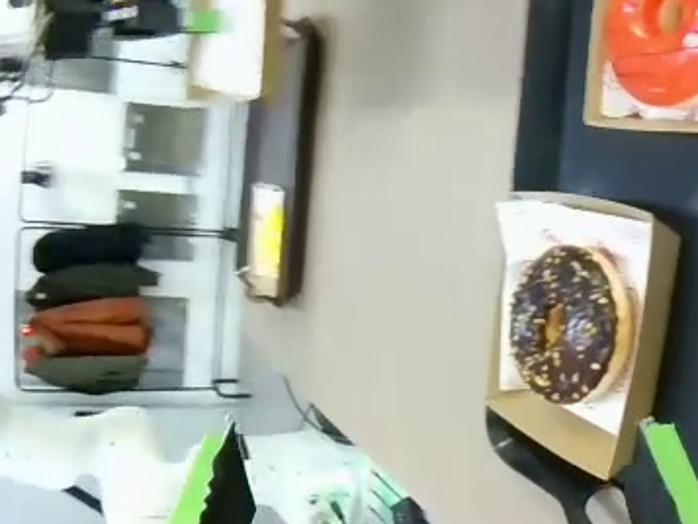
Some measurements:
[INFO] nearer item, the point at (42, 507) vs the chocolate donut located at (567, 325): The chocolate donut located at (567, 325)
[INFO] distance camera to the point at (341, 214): 806 millimeters
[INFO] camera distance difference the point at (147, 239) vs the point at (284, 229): 3414 millimeters
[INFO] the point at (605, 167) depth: 408 millimeters
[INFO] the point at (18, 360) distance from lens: 4072 millimeters
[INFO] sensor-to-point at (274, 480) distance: 1057 millimeters
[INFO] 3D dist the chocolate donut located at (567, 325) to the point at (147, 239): 4175 millimeters
